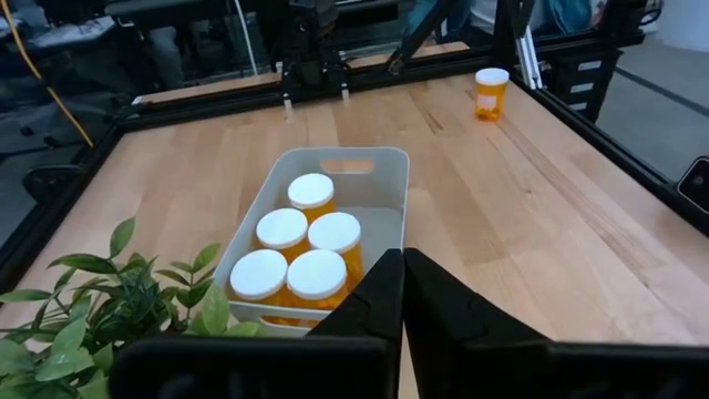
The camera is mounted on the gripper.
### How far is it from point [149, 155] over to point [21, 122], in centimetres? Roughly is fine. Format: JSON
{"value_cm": 238}

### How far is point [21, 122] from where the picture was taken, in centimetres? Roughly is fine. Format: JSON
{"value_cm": 214}

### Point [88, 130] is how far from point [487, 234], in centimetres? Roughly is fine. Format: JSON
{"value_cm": 229}

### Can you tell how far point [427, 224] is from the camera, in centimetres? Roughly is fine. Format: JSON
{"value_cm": 37}

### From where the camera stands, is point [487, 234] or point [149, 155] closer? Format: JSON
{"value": "point [487, 234]"}

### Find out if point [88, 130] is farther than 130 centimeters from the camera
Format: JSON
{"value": true}

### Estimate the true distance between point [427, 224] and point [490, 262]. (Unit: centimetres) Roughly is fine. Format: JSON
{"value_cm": 8}

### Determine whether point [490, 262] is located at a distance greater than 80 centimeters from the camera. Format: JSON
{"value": false}

